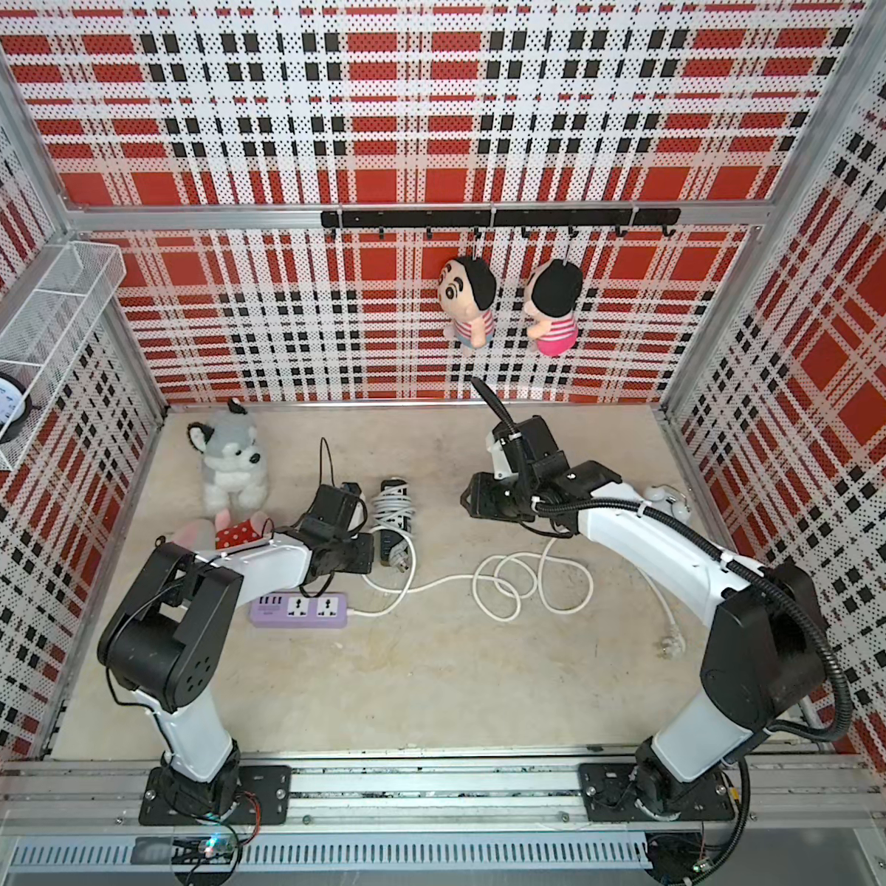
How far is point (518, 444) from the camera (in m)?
0.679
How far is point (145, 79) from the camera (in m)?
0.776
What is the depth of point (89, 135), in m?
0.832
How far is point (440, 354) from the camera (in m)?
1.197
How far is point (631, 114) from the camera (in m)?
0.817
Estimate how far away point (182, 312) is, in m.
1.087
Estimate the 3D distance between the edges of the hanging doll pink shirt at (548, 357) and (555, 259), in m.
0.177
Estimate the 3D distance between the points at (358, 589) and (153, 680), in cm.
49.9
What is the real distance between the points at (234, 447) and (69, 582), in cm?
37.6
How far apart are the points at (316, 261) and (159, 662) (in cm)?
76.3
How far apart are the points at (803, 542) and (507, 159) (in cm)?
78.7
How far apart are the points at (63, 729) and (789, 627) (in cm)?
94.4
